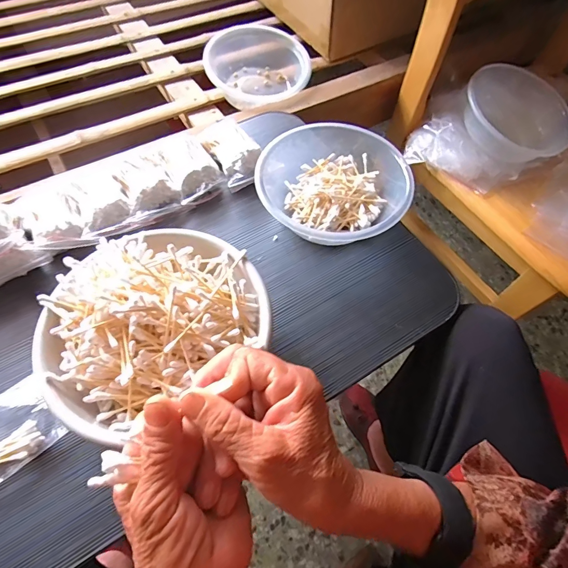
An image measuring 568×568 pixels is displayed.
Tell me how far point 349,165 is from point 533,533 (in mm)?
383

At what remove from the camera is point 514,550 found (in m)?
0.238

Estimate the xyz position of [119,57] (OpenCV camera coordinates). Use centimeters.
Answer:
(-30.9, -42.6, 69.2)

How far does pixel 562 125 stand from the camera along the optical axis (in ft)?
1.833

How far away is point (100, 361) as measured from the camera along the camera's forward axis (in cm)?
28.7

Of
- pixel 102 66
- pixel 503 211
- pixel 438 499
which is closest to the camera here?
pixel 438 499

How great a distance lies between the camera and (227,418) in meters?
0.207

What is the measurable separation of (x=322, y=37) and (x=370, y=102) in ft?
0.496

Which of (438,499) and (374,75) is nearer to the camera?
(438,499)

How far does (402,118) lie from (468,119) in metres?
0.110

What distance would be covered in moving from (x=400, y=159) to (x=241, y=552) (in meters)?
0.394

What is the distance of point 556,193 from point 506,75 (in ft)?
0.664

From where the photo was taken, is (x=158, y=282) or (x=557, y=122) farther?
(x=557, y=122)

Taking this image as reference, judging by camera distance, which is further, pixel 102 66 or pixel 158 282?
pixel 102 66

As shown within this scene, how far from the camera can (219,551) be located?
21.0cm

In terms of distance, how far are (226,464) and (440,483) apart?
0.484 ft

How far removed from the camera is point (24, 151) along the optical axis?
548mm

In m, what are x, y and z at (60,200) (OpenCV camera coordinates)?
(-0.255, -0.095, 0.419)

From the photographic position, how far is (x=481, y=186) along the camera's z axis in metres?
0.561

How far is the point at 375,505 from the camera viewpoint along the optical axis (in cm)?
22.0

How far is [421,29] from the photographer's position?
52.5 cm

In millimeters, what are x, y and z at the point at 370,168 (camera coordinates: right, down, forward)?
(105, -139, 446)

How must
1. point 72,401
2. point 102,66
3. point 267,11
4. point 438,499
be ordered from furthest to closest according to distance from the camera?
1. point 267,11
2. point 102,66
3. point 72,401
4. point 438,499
